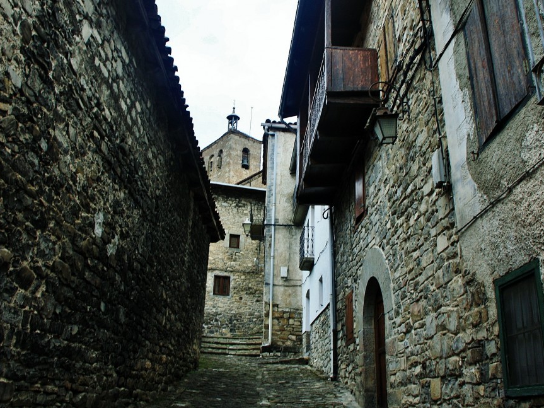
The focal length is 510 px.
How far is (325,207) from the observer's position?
480 inches

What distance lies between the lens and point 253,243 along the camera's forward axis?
2234cm

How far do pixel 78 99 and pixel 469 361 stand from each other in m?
4.05

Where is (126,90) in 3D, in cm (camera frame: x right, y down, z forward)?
(-166, -129, 586)

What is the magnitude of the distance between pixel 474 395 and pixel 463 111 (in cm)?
235

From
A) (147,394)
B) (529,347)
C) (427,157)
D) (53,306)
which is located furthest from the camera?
(147,394)

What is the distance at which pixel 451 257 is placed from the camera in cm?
469

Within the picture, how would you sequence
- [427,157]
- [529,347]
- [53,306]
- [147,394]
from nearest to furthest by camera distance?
[529,347], [53,306], [427,157], [147,394]

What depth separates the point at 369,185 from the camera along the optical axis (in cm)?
774

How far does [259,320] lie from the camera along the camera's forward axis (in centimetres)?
2095

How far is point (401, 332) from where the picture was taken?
6.12 m

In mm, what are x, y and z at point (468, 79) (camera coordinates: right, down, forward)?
(1682, -1068, 4402)

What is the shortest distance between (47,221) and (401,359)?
420 cm

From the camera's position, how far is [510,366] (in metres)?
3.60

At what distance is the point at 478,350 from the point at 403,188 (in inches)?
96.2

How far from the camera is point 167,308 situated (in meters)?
8.35

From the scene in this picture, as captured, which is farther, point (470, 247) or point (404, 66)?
point (404, 66)

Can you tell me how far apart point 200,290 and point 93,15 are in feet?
26.3

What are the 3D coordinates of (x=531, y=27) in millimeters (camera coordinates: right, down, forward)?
(1744, -1186, 3459)

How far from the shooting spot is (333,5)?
8.46 meters

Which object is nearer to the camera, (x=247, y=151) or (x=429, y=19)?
(x=429, y=19)

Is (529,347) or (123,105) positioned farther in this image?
(123,105)

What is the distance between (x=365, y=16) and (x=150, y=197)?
4681mm
